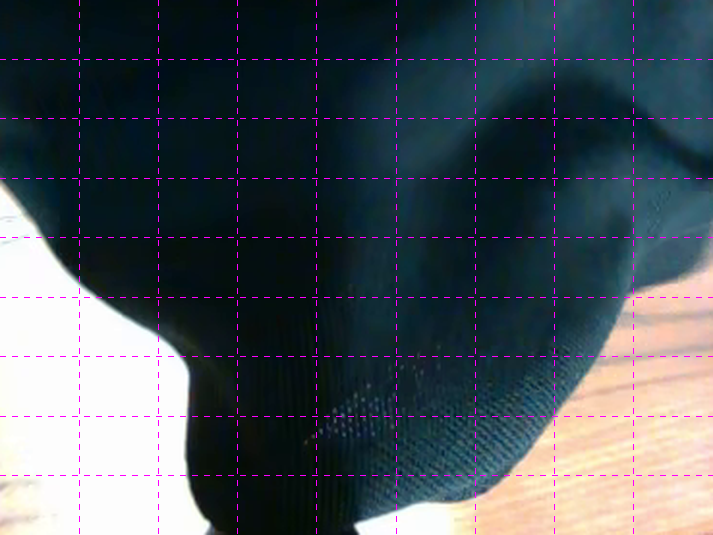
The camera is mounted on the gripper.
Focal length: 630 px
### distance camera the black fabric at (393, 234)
14.6 centimeters.

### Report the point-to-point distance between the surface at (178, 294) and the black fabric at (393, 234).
5.0 centimeters.

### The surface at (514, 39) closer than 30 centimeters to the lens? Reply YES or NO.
YES.

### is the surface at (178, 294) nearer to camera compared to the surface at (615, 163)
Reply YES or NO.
YES.

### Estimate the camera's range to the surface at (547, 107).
15.4 centimeters.

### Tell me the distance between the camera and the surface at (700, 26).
15.6 centimeters.

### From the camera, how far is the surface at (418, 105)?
13.9 centimeters.

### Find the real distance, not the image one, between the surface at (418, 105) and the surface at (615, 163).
5.5 centimeters.

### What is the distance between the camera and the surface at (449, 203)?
15.3 centimeters.

